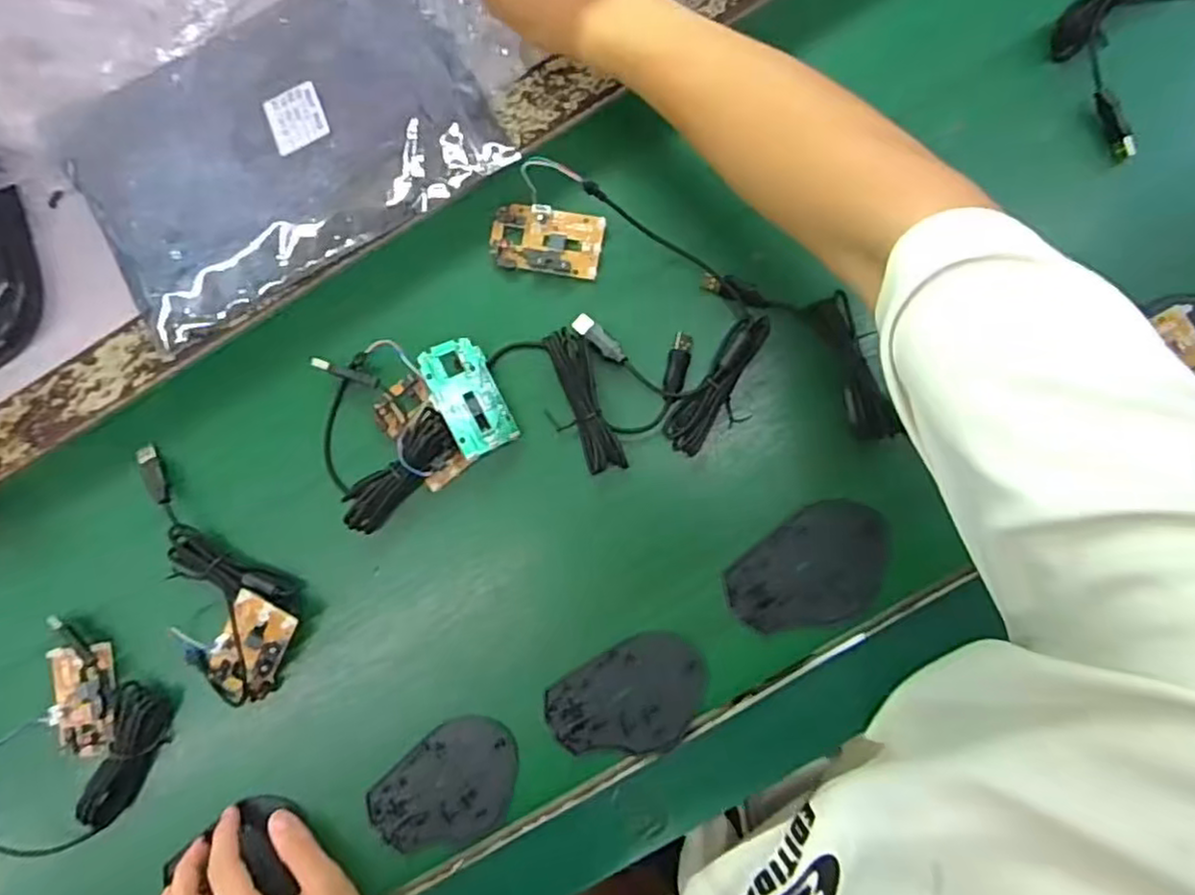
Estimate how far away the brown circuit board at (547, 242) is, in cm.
47.4
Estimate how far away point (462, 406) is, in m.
0.46
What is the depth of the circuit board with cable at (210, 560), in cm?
47.8
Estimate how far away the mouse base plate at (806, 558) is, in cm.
44.7
